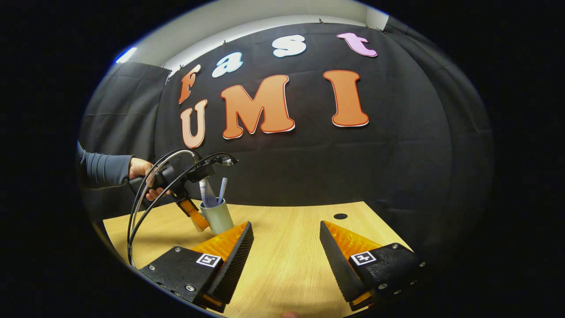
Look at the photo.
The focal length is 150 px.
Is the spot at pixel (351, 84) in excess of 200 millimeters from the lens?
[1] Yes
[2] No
[1] Yes

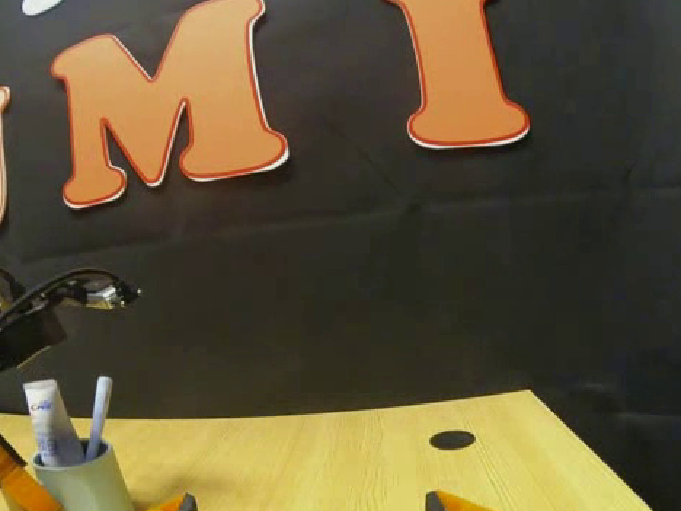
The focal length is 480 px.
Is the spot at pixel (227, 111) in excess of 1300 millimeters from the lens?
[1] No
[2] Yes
[1] No

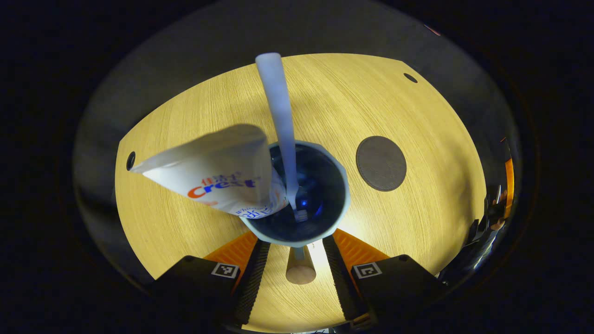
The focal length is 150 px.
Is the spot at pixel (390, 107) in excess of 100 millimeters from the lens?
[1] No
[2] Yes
[2] Yes

